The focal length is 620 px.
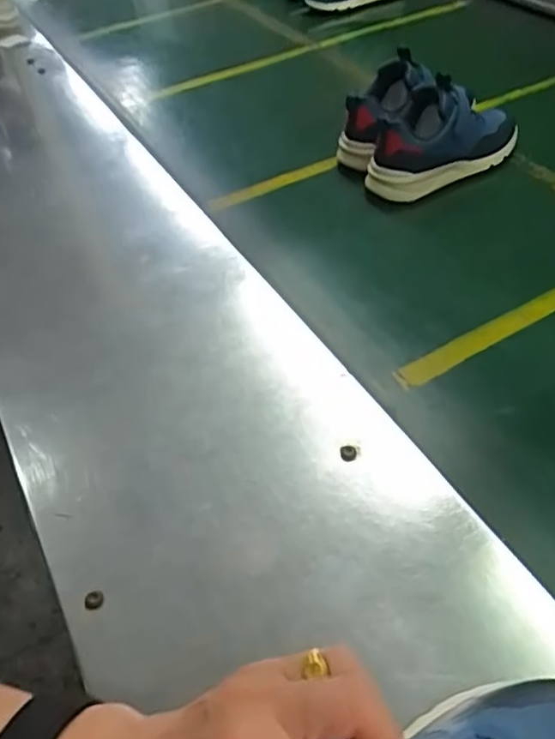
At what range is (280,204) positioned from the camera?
75.4cm

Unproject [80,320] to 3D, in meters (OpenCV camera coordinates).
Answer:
(-0.195, -0.049, 0.626)

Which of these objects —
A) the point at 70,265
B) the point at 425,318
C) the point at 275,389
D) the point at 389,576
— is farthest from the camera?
the point at 70,265

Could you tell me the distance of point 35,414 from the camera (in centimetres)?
52.9

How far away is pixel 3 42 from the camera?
111.6 centimetres

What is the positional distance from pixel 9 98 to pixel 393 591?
121.3cm

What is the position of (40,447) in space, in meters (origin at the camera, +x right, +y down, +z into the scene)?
(-0.184, 0.061, 0.497)

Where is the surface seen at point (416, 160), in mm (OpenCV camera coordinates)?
(155, -232, 682)

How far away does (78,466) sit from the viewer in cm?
48.1

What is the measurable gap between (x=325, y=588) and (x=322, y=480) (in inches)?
3.14

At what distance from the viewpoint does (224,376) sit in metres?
0.536

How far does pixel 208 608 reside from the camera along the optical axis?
0.400m

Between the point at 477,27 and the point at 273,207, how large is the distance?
2.133 feet

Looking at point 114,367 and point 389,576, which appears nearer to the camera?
point 389,576

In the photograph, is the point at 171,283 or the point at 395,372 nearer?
the point at 395,372

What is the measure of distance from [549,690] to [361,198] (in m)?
0.562

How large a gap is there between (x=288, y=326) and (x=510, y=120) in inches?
16.15

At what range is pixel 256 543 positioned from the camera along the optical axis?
425 mm

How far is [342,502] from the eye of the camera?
442 mm

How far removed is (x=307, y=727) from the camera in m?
0.231

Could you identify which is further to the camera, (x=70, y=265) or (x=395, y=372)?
(x=70, y=265)

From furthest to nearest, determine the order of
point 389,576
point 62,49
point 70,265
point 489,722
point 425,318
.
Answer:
point 62,49 → point 70,265 → point 425,318 → point 389,576 → point 489,722

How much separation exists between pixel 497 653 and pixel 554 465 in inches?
6.99
